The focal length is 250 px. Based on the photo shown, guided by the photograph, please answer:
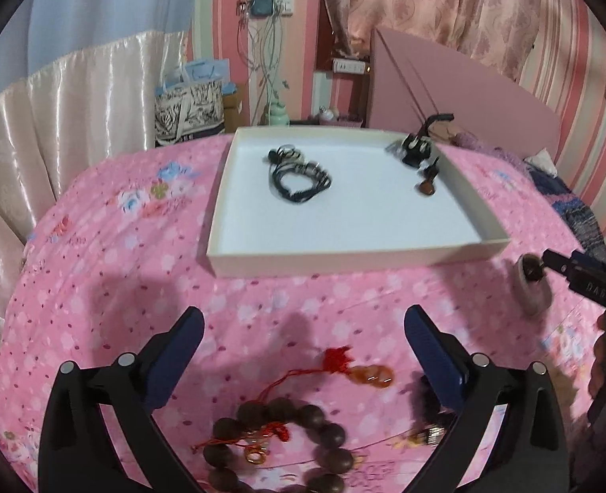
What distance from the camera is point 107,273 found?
0.606 feet

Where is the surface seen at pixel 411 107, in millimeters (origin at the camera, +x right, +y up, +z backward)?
(504, 640, -924)

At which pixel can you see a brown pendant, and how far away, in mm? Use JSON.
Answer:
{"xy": [426, 188], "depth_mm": 302}

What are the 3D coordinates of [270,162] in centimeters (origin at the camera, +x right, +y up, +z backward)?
(-4.6, 11.6, -32.5)

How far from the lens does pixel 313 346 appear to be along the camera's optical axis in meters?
0.172

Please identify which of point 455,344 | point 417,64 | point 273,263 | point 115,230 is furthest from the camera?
point 417,64

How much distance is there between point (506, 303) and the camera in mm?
197

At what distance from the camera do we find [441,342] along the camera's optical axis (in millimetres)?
75

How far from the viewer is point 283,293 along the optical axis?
201 mm

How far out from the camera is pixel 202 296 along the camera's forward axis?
192mm

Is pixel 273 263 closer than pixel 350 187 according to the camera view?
Yes

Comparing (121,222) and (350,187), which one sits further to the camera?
(350,187)

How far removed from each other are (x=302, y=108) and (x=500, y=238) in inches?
41.04

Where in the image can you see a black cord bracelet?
(301, 180)

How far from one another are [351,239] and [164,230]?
196 mm

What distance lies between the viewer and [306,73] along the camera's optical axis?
89.3 cm

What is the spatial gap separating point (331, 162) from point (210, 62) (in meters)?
0.860

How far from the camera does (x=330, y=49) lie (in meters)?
0.817

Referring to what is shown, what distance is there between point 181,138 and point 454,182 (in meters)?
0.695
